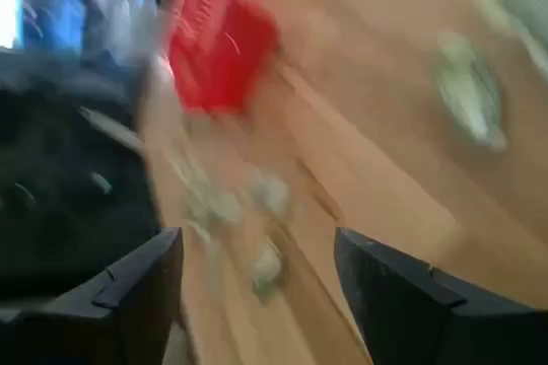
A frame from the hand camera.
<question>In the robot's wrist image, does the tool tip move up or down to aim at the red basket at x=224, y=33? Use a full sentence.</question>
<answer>For the jaws to point directly at the red basket at x=224, y=33, the camera frame direction is up.</answer>
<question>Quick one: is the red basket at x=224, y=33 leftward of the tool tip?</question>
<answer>yes</answer>
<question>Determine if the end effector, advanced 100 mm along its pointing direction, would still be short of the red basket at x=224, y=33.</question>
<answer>yes</answer>
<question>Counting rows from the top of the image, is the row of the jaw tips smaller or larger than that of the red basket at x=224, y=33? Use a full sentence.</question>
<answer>The row number is larger for the jaw tips.</answer>
